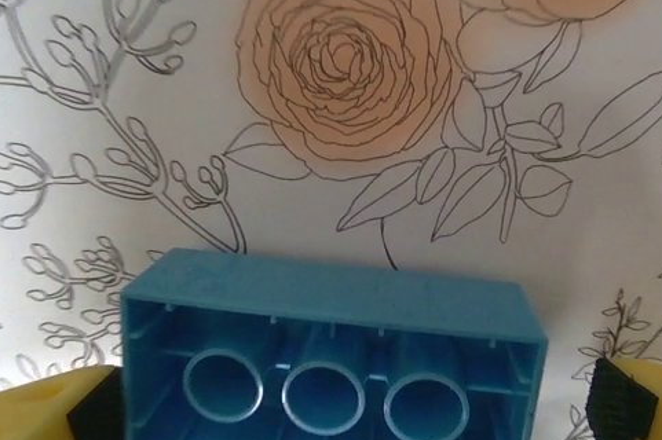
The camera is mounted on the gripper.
Depth estimate for the blue lego at column 340, row 381, please. Answer in m. A rough figure will do. Just the number.
0.09
